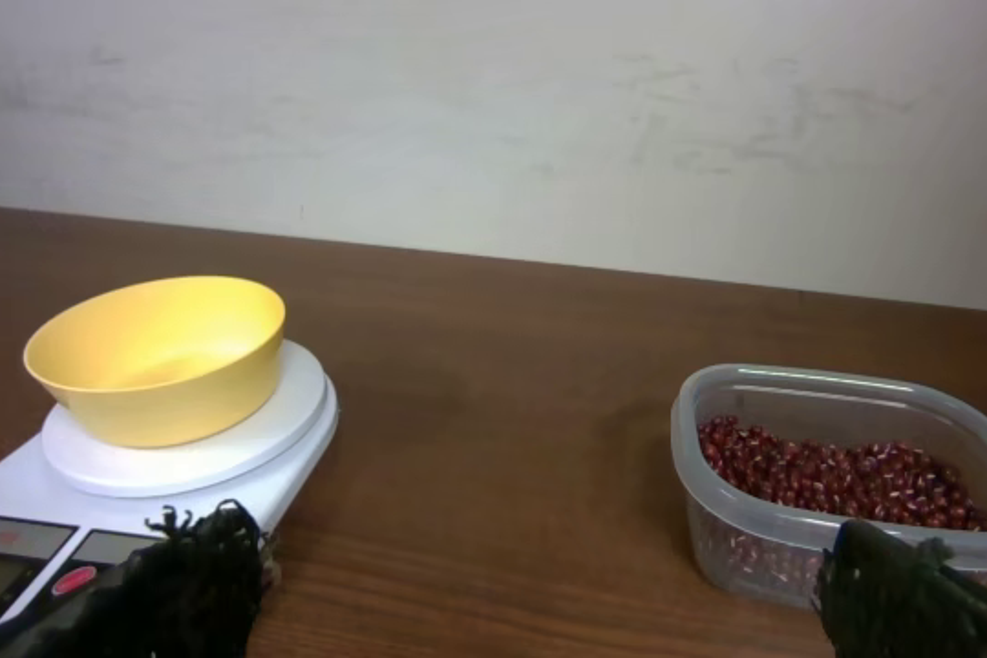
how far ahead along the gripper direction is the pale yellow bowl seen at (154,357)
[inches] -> roughly 9.7 inches
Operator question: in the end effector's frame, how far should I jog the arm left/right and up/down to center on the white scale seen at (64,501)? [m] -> left by 0.237 metres, then down by 0.125 metres
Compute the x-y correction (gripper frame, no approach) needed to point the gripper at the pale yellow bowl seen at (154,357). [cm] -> left by 24.3 centimetres, then down by 9.4 centimetres
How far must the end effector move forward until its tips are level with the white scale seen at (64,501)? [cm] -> roughly 15.2 centimetres
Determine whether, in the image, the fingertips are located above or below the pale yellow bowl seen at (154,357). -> below
